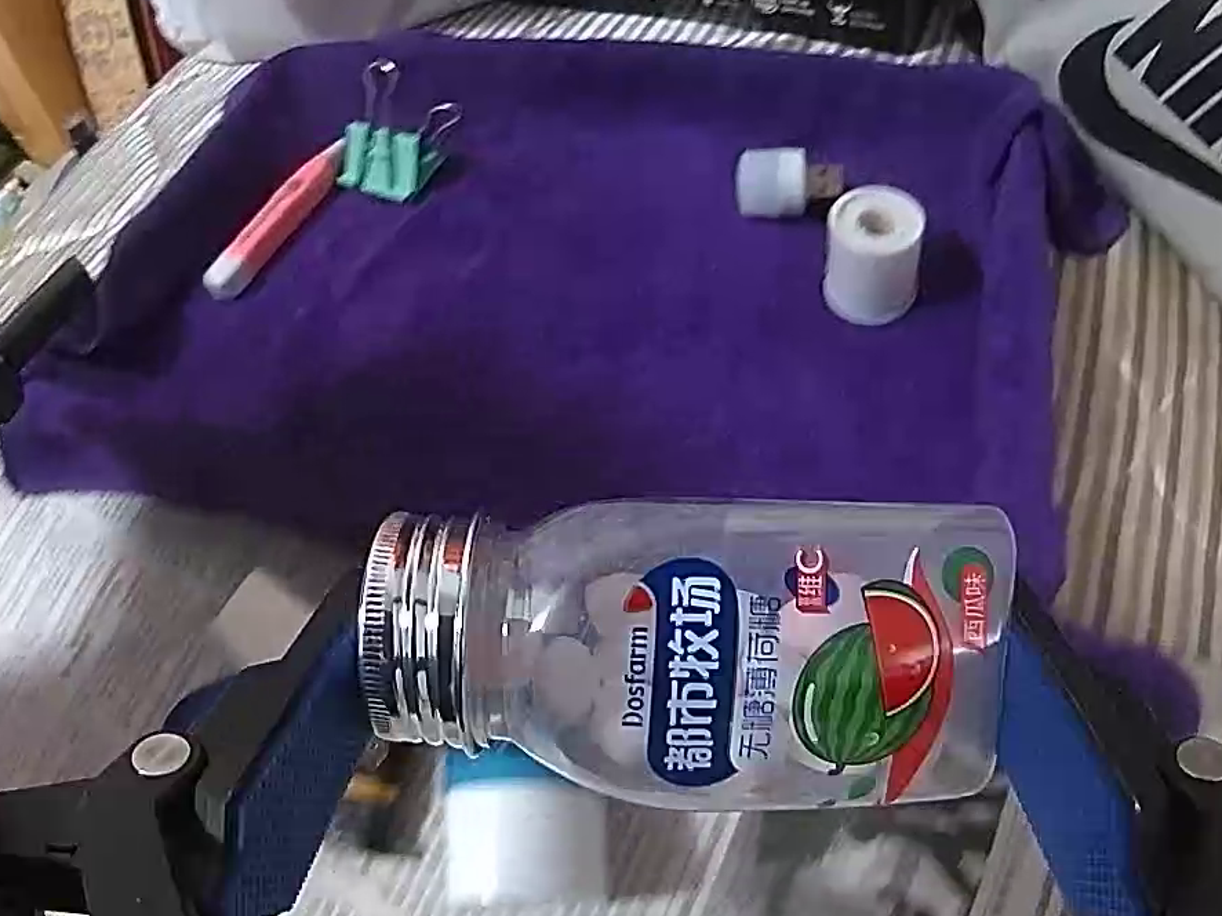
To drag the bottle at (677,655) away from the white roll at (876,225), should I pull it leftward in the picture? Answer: Yes.
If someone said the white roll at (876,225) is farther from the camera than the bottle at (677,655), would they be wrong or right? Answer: Right.
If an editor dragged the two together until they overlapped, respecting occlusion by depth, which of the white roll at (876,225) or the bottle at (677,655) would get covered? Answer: The white roll.
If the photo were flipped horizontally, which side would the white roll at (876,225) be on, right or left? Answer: Left.
